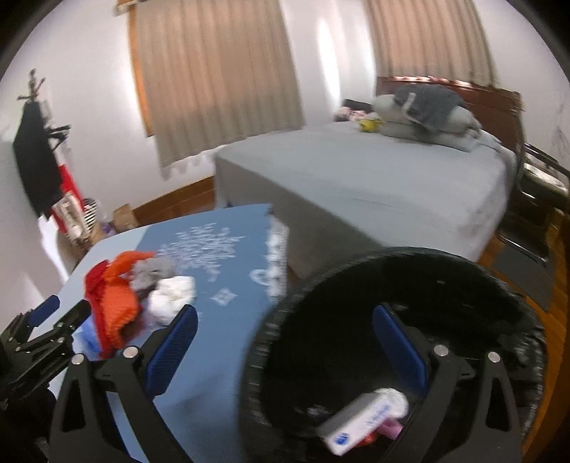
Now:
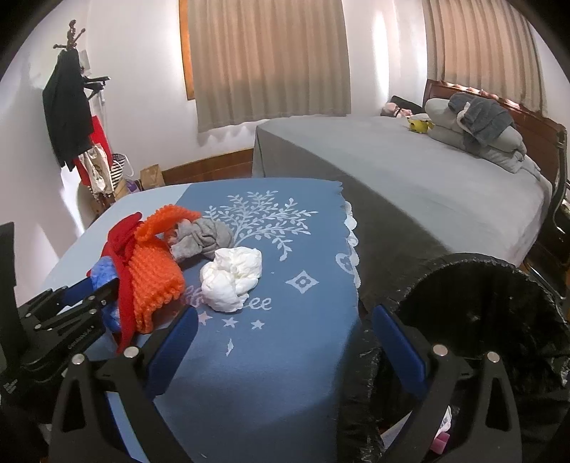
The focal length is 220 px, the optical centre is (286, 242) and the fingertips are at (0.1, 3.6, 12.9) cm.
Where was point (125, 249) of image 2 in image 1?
[97, 289]
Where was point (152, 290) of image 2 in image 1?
[117, 315]
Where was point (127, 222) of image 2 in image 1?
[98, 268]
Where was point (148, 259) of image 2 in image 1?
[114, 294]
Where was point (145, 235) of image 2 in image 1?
[111, 276]
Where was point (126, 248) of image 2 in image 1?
[98, 288]
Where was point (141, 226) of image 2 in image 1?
[108, 270]
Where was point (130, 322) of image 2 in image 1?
[106, 341]
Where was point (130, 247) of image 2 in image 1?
[102, 287]
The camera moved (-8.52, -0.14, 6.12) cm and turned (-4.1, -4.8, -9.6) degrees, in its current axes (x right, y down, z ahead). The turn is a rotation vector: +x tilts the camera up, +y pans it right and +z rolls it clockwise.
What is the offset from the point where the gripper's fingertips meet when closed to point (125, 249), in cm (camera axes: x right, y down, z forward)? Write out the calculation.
In image 1: (97, 289)
Lens distortion: too large to triangulate
Depth by eye ≈ 20.0 cm
Right of the camera ≈ -18.3 cm
Down from the camera ≈ 0.7 cm
From the fingertips = (right, down, depth) − fingertips = (-18.3, 0.7, 20.0) − (0.1, 3.6, 12.9) = (-18.4, -2.9, 7.1) cm
Between the fingers? no
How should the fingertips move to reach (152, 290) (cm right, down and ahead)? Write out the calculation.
In image 1: (117, 315)
Lens distortion: too large to triangulate
Depth by eye ≈ 16.1 cm
Right of the camera ≈ -11.5 cm
Down from the camera ≈ 4.1 cm
From the fingertips = (right, down, depth) − fingertips = (-11.5, 4.1, 16.1) − (0.1, 3.6, 12.9) = (-11.6, 0.5, 3.2) cm
Between the fingers? no
